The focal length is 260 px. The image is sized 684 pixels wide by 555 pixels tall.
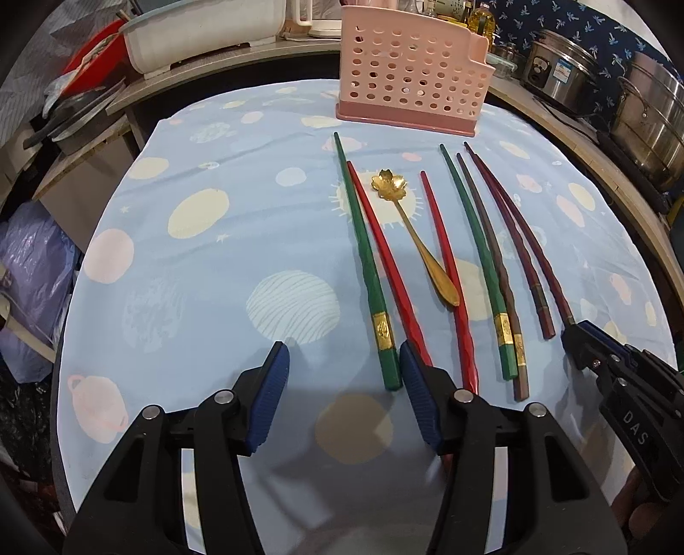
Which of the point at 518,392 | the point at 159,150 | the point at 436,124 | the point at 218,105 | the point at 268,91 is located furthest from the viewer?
the point at 268,91

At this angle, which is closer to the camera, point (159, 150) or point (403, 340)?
point (403, 340)

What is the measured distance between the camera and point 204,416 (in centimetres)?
6.3

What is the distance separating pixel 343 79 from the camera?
235 millimetres

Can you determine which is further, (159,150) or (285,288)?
(159,150)

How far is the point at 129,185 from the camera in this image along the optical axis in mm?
188

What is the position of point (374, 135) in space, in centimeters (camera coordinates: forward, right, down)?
(25.0, 3.4, -15.1)

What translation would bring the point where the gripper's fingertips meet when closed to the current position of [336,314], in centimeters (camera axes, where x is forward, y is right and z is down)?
(0.8, -0.3, -1.5)

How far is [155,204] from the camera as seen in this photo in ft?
0.587

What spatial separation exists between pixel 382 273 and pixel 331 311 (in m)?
0.039

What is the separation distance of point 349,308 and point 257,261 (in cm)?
6.3

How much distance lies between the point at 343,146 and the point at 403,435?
239mm

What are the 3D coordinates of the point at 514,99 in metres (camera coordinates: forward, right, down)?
(0.386, 0.377, -0.393)

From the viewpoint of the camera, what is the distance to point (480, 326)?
0.138 m

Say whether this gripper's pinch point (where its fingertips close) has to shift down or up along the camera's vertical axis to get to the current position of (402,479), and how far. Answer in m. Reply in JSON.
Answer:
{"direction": "down", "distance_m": 0.058}

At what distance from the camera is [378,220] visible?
17.8 centimetres

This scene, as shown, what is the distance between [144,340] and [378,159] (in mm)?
234

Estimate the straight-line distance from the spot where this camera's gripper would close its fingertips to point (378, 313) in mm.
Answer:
26

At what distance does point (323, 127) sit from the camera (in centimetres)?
25.6

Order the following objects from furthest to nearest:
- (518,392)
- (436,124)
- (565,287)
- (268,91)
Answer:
(268,91) > (436,124) > (565,287) > (518,392)

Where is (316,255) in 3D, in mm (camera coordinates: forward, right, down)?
(159, -16, -13)

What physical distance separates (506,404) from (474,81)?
32.8cm

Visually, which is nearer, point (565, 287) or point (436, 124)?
point (565, 287)

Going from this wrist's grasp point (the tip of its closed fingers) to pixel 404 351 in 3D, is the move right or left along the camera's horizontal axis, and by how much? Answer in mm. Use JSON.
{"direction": "right", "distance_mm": 28}

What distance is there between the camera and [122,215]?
0.165m

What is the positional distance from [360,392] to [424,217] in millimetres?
129

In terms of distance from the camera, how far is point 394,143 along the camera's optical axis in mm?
244
